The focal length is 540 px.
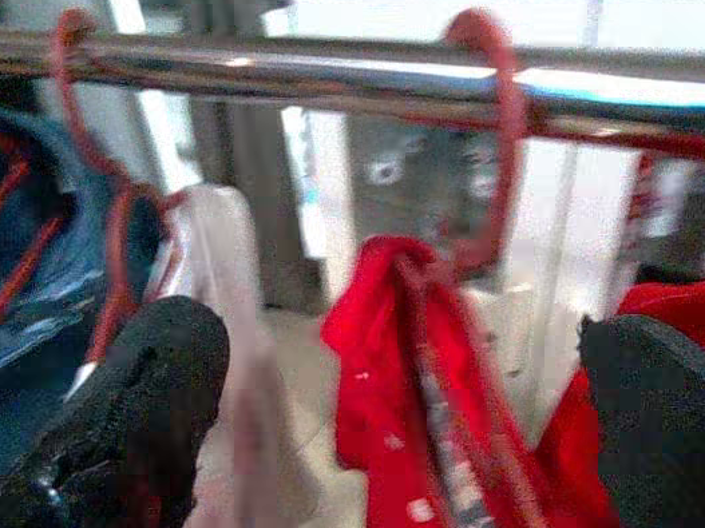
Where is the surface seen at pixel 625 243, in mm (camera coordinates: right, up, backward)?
(329, 24, -652)

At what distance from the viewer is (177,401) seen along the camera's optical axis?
79 mm

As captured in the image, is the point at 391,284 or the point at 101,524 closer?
the point at 101,524

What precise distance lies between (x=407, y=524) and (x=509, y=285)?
515 millimetres

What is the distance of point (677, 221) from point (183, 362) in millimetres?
702

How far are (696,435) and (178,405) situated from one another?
0.072 meters

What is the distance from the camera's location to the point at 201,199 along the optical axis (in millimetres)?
340

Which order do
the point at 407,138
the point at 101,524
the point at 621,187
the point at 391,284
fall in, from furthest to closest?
1. the point at 407,138
2. the point at 621,187
3. the point at 391,284
4. the point at 101,524

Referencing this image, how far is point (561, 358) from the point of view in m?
0.736

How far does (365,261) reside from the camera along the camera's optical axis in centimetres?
27.0

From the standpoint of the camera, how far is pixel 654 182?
0.620 meters

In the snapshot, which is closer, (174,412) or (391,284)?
(174,412)

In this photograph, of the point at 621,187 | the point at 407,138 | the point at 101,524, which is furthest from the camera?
the point at 407,138

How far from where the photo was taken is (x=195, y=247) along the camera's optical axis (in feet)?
1.081

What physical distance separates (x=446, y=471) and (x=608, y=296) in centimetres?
49.6

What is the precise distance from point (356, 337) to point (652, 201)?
1.701 feet

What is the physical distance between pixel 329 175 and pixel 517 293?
32.7cm

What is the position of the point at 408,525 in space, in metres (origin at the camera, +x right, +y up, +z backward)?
(0.026, -0.123, -0.251)

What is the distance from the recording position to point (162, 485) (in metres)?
0.071

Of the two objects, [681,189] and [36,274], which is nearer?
[36,274]

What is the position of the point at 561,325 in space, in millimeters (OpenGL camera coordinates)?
(273, -81, -708)

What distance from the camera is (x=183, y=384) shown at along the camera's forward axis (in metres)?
0.083

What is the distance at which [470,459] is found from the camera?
0.257 m
